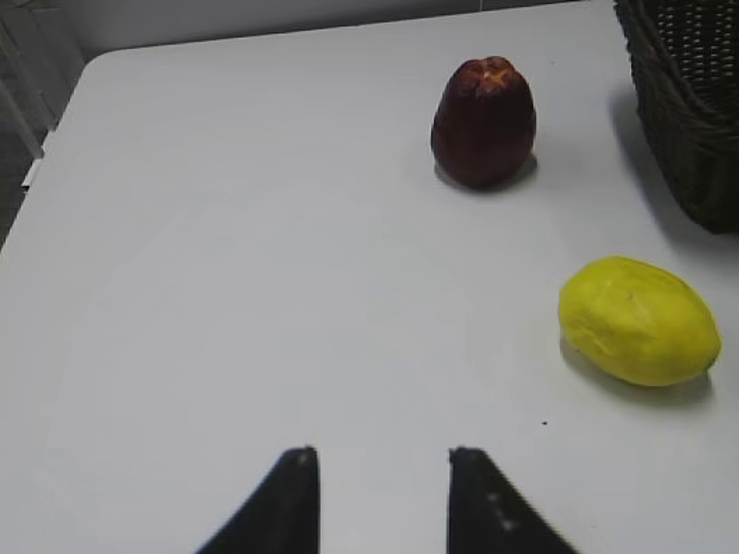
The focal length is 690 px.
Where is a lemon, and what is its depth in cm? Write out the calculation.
Pixel: (640, 319)
Opposite edges: (612, 377), (666, 270)
Size in the image = sqrt((666 - 612)^2 + (377 - 270)^2) = 120 px
Physical size: about 5.9 cm
Distance from the camera = focal length * physical size / size in the image = 690 * 5.9 / 120 = 33.9 cm
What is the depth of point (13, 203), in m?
1.673
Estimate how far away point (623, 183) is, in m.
0.465
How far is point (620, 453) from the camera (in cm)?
34.4
